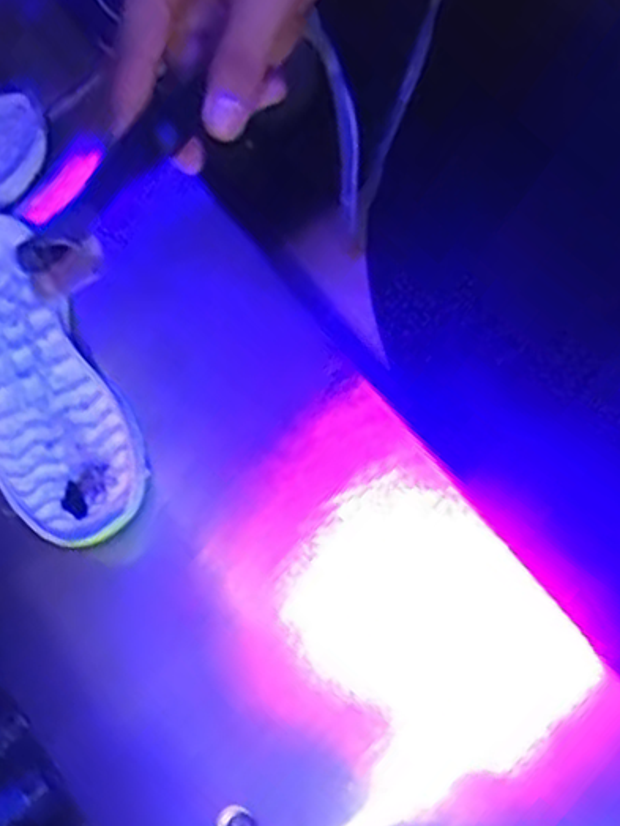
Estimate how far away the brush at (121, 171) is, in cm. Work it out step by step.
Opposite edges: (206, 69), (31, 275)
Real span across the view ≈ 10.7 cm
Span in pixels = √((206 − 31)² + (275 − 69)²) = 270 px
Focal length ≈ 1020 px
Distance = focal length × real span ÷ span in pixels = 1020 × 10.7 ÷ 270 = 40.4 cm
